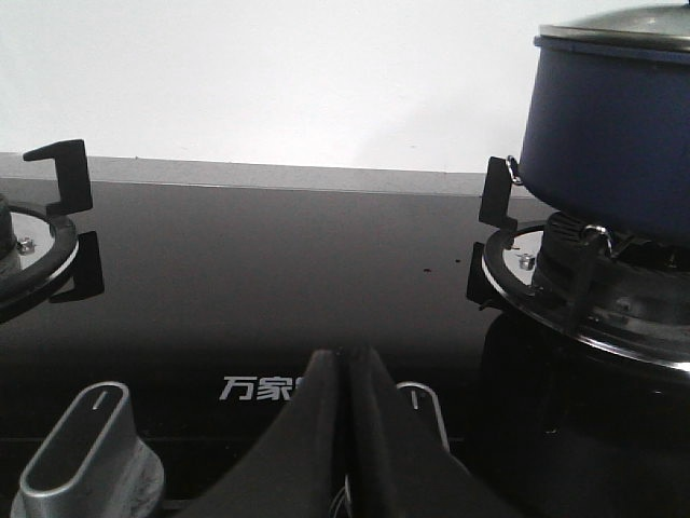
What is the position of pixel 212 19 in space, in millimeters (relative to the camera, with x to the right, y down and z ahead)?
(-125, -205, 504)

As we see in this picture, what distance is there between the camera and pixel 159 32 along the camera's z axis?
0.505 meters

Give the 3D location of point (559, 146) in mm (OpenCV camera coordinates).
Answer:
(112, -48, 281)

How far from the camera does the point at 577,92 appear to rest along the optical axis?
26.4 cm

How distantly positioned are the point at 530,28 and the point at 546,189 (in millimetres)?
306

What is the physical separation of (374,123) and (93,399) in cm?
44.0

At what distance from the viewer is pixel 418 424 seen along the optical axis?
8.3 centimetres

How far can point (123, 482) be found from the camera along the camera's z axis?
0.158m

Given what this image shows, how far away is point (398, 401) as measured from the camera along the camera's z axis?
8.8 centimetres

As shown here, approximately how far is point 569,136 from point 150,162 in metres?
0.415

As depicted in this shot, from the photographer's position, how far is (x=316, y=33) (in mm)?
517

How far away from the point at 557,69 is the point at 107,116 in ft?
1.422

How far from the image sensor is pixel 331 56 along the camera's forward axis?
526 millimetres

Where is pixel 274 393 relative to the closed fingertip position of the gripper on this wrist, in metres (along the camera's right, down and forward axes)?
(-0.031, 0.035, 0.117)

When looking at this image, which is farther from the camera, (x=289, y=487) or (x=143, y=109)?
(x=143, y=109)

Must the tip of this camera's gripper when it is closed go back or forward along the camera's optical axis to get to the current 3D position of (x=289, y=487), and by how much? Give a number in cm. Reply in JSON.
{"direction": "back", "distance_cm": 5.4}

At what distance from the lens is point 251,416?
0.220 meters

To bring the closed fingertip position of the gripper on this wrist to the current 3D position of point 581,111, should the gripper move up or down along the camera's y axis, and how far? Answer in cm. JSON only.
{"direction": "up", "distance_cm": 9.5}

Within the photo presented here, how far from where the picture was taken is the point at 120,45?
0.507m

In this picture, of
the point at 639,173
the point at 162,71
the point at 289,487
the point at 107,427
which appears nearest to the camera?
the point at 289,487

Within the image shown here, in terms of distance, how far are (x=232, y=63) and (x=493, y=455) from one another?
1.431ft

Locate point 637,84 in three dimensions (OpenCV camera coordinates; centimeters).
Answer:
(13.0, -6.8, 23.9)

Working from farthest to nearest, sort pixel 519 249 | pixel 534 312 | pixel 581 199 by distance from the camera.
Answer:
pixel 519 249, pixel 534 312, pixel 581 199

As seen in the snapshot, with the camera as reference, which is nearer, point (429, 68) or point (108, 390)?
point (108, 390)

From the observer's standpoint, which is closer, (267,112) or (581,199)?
(581,199)

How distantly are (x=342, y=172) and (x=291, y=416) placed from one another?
1.586 ft

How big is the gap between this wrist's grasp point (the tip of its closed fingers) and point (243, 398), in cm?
12.7
